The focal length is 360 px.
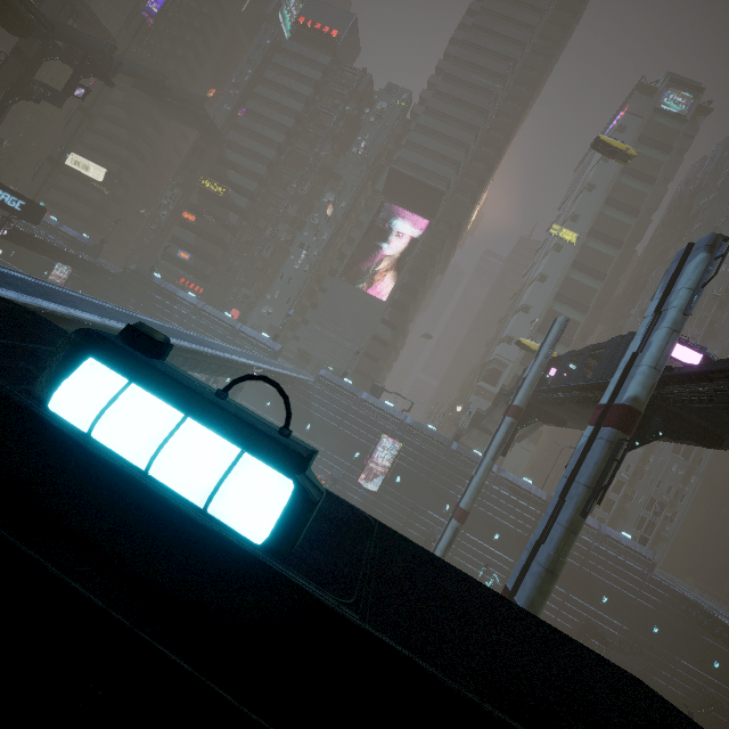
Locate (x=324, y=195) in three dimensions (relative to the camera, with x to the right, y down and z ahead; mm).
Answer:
(-6646, -27800, 59906)

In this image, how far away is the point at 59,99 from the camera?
38.1m

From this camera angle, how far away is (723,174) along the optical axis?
64312mm

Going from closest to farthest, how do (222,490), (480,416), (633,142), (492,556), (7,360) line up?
1. (222,490)
2. (7,360)
3. (492,556)
4. (480,416)
5. (633,142)

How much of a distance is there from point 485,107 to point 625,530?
64.7 m

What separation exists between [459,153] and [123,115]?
5885 centimetres

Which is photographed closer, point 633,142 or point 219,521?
point 219,521

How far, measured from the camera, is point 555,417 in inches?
1135

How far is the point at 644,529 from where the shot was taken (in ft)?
168

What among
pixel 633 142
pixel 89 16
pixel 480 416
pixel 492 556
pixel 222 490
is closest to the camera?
pixel 222 490

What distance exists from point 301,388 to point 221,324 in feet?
44.8

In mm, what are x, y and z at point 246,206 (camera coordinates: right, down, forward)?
(-18850, -25225, 58281)

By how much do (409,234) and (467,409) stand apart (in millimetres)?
37350

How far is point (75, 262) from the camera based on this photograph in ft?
144

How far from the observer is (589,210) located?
62281mm

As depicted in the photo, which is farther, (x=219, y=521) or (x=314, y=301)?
(x=314, y=301)

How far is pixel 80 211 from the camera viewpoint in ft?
207

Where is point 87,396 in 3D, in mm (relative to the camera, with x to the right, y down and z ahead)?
(-1138, 133, 1496)

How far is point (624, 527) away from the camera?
52531mm

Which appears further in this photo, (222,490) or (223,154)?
(223,154)

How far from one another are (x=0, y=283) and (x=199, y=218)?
53212 mm

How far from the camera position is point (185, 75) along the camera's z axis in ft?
216

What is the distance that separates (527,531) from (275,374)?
31.8 m
